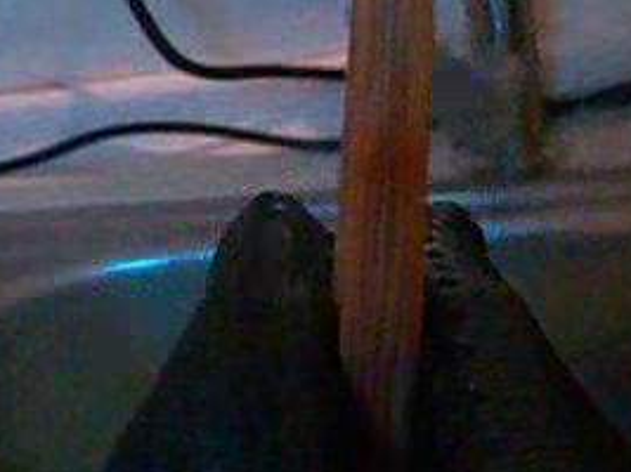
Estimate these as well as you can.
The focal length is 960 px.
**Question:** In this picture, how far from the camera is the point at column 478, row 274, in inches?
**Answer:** Estimated at 3.1 in.

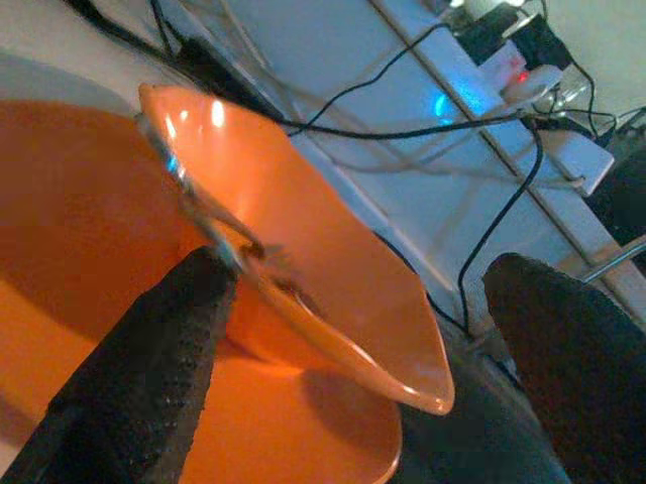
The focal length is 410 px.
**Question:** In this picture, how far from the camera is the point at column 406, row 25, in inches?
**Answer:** Estimated at 17.1 in.

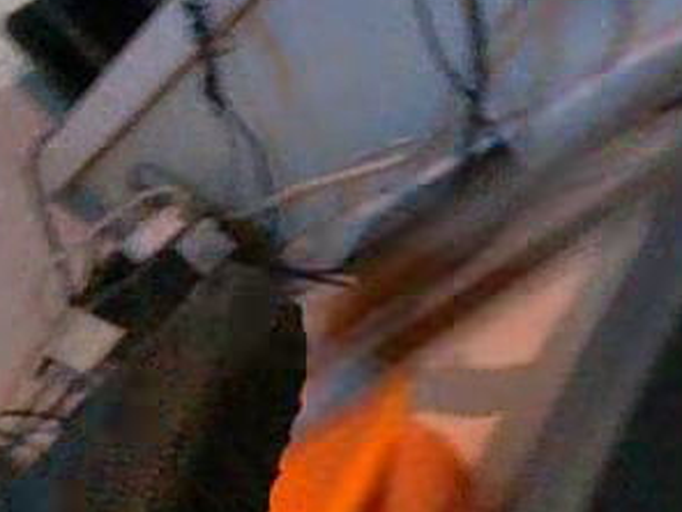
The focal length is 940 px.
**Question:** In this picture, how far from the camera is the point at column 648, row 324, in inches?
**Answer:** Estimated at 12.8 in.

